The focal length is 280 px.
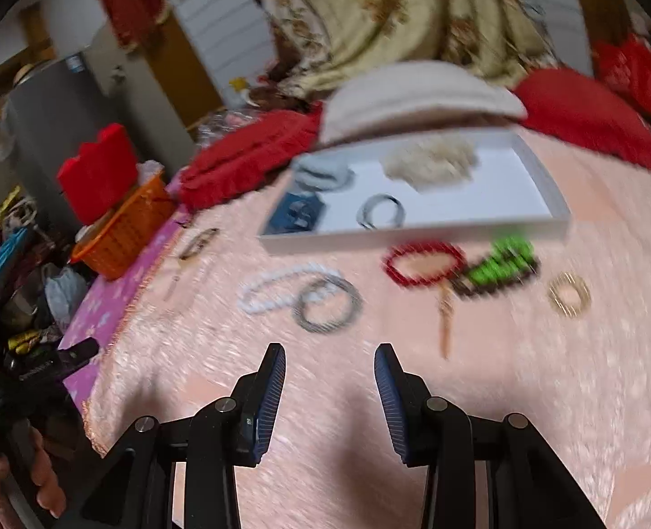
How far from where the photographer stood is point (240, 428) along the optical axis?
0.065 metres

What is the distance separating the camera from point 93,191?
17.50 inches

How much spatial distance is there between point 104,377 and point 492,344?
1.537 ft

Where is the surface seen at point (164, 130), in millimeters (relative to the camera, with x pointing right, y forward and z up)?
(-990, 1367, 843)

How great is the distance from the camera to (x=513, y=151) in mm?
315

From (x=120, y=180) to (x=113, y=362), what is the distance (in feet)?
1.418

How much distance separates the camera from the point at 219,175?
483 millimetres

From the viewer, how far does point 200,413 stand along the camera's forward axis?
66mm

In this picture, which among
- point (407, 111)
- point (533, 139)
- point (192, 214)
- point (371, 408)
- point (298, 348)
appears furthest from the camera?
point (192, 214)

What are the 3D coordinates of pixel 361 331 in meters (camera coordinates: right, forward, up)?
(0.028, 0.216, -0.054)

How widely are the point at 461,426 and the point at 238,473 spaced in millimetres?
182

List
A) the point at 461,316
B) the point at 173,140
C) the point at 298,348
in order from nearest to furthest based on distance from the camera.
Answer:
the point at 461,316
the point at 298,348
the point at 173,140

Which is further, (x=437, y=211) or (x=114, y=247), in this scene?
(x=114, y=247)

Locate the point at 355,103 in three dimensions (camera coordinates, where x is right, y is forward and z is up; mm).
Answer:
(55, 448, 295)

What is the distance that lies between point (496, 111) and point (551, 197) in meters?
0.213

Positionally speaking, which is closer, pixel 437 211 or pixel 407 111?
pixel 437 211

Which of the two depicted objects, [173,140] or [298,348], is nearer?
[298,348]

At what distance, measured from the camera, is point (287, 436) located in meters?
0.173

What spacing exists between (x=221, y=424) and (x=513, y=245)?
0.244 m

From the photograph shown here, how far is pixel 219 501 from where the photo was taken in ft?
0.124

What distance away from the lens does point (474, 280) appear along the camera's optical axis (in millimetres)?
202

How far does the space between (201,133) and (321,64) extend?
0.510m

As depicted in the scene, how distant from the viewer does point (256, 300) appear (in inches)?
11.29
